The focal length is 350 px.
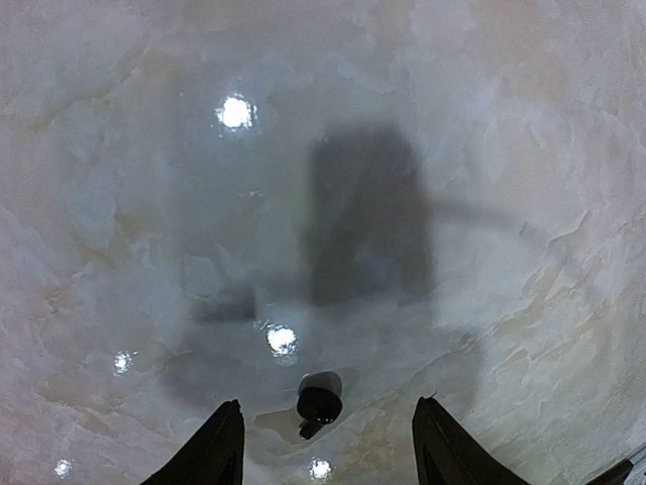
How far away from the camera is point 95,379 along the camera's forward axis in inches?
4.99

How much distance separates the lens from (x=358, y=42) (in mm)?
103

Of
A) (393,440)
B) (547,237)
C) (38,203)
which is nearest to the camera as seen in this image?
(38,203)

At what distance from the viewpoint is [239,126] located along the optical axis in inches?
4.21

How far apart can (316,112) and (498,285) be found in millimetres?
98

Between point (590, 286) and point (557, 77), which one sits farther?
point (590, 286)

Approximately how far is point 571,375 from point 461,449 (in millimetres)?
143

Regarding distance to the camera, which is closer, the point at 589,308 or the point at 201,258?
the point at 201,258

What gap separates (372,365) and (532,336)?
79 millimetres

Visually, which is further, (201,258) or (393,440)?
(393,440)

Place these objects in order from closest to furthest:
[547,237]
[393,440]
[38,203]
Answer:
1. [38,203]
2. [547,237]
3. [393,440]

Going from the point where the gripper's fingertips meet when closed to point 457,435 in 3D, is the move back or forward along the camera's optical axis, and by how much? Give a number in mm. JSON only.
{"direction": "back", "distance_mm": 25}

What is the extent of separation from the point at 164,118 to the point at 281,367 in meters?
0.103

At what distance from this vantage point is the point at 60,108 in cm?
9.8

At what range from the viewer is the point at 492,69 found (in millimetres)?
108

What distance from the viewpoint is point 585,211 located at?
125 mm

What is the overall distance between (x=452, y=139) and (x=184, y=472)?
12.6cm

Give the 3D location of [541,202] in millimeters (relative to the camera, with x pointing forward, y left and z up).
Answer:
(122, -90, 16)

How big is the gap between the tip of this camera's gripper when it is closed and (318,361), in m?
0.038

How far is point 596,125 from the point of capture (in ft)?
0.380

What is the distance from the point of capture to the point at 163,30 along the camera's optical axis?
9.6 centimetres

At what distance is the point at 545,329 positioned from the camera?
139 millimetres

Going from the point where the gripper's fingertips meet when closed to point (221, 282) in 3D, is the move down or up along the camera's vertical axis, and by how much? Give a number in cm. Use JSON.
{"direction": "up", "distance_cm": 3.8}

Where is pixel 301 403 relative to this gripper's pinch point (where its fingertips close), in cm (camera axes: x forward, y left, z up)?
(3.6, 1.1, -1.3)

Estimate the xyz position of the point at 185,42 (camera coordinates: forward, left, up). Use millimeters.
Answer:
(98, 47, 68)

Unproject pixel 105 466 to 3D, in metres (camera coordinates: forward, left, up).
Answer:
(0.142, 0.127, -0.131)
